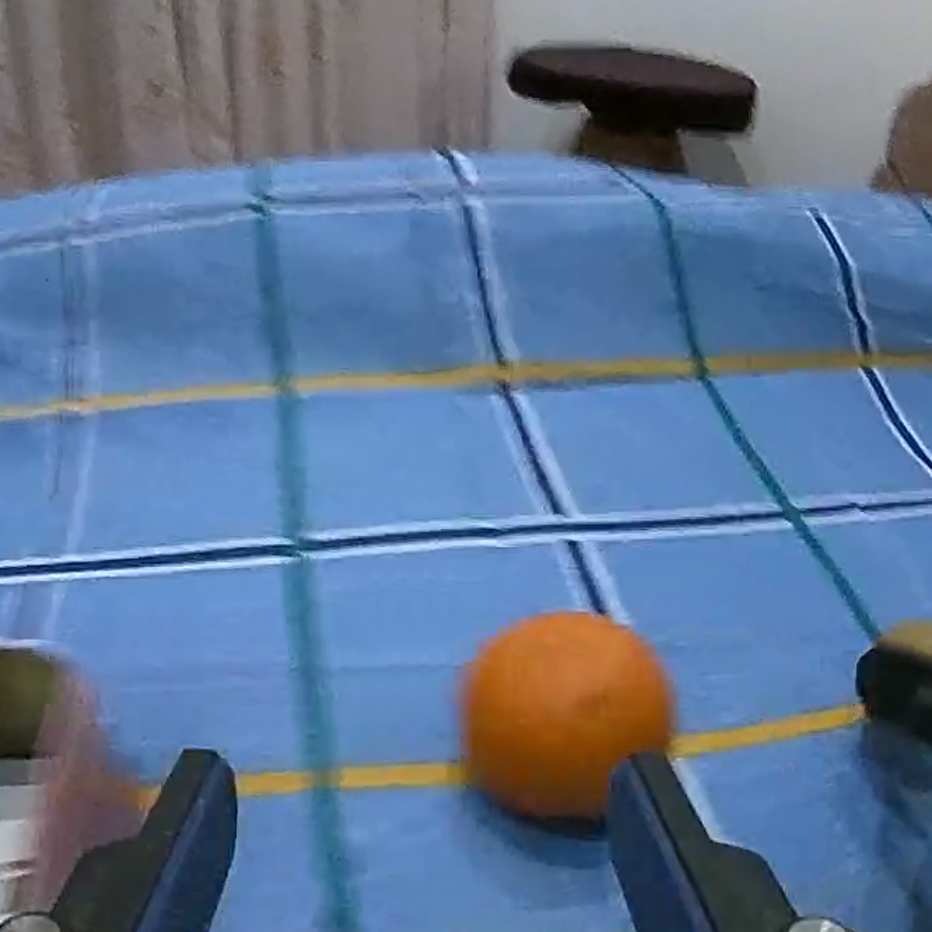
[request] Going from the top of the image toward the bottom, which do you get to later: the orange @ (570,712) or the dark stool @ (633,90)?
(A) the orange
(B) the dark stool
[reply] (A) the orange
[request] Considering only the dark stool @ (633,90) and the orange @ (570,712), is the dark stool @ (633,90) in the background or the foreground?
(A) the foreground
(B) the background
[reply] (B) the background
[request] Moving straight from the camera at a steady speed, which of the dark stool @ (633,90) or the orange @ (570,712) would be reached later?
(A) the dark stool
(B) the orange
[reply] (A) the dark stool
